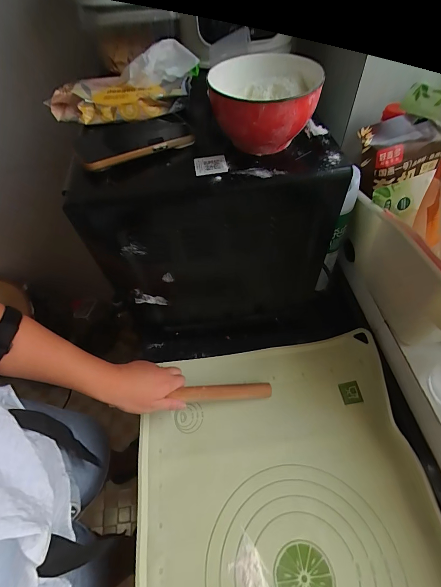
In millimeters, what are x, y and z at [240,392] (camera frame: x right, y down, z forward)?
(35, 171, 511)

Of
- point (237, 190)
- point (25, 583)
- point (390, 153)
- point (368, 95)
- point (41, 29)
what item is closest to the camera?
point (25, 583)

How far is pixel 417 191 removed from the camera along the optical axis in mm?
426

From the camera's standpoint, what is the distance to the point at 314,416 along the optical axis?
1.711ft

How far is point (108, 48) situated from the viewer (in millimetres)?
482

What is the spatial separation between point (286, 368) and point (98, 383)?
0.331 meters

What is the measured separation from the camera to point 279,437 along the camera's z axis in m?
0.505

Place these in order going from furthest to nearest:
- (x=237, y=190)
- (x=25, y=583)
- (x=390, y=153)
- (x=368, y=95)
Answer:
(x=368, y=95)
(x=390, y=153)
(x=237, y=190)
(x=25, y=583)

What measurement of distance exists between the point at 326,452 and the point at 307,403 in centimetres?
8.1

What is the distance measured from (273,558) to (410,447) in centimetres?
26.3

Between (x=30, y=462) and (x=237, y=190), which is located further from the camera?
(x=237, y=190)

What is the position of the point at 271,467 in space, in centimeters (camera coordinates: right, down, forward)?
(8.3, 28.2, 47.6)

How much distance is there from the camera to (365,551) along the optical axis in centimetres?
41.0

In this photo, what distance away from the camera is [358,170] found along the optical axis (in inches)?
16.98

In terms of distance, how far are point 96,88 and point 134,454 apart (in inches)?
44.56

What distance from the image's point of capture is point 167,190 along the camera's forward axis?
1.186ft

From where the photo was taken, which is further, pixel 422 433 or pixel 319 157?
pixel 422 433

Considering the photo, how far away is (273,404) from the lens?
537mm

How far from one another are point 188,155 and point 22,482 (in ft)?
1.289

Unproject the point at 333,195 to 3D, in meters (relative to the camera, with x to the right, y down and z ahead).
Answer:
(0.137, -0.119, 0.358)

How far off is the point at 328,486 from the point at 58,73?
94.6 centimetres

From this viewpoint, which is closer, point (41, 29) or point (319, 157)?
point (319, 157)

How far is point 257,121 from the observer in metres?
0.316
